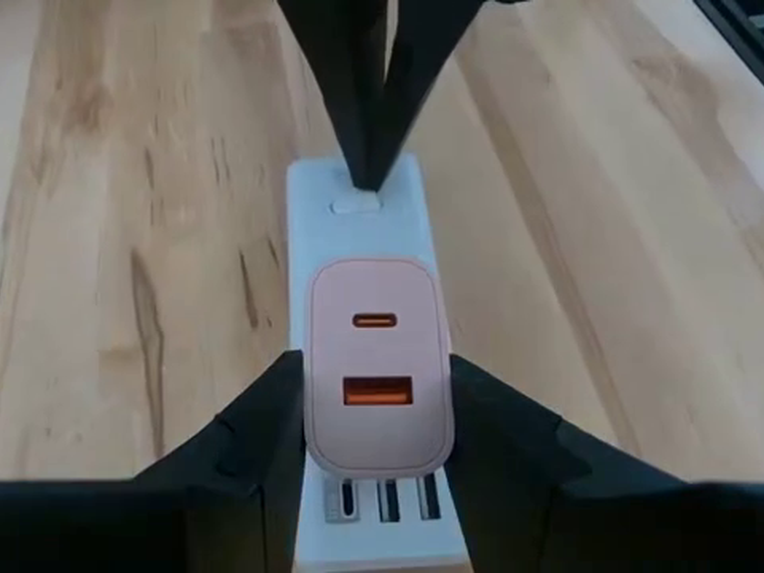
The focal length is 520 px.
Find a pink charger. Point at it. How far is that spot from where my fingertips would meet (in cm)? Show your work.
Where the fingertips would meet: at (377, 380), depth ≈ 11.0 cm
Pink charger: at (379, 428), depth ≈ 8.8 cm
Ahead = object depth - fingertip depth = 8.8 - 11.0 = -2.2 cm
Right of the fingertips ≈ -0.1 cm
Down from the fingertips ≈ 0.5 cm
Total distance = √(ahead² + right² + down²) = √((-2.2)² + (-0.1)² + 0.5²) = 2.3 cm
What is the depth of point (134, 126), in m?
0.268
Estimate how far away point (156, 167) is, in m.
0.253
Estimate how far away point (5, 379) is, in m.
0.200
